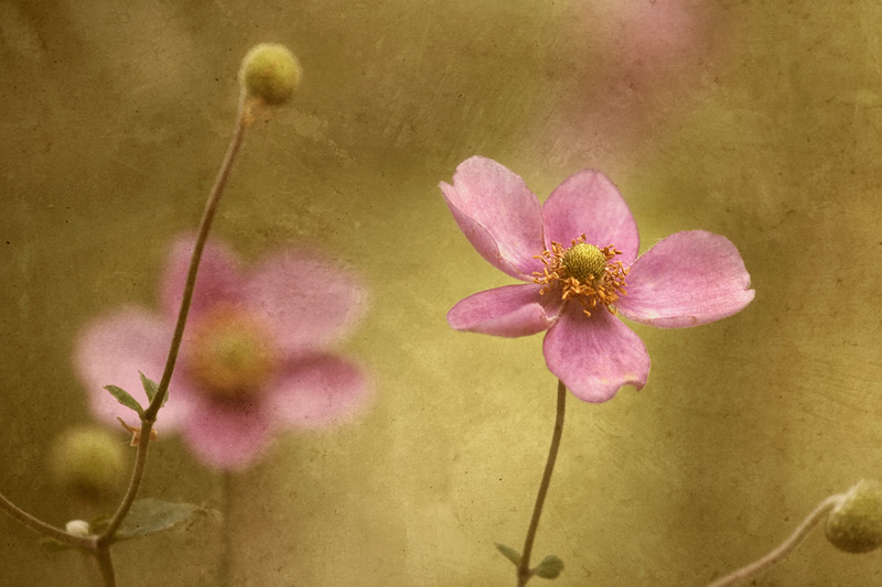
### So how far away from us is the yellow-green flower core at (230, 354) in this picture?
The yellow-green flower core at (230, 354) has a depth from the camera of 0.315 meters.

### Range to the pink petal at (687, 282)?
The pink petal at (687, 282) sits 0.300 meters from the camera.

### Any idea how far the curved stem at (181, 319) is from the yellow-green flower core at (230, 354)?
The segment joining the curved stem at (181, 319) and the yellow-green flower core at (230, 354) has a length of 0.040 meters.

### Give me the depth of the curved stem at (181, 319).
Relative to the camera, the curved stem at (181, 319) sits at a depth of 0.275 meters.

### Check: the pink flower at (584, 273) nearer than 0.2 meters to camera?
no

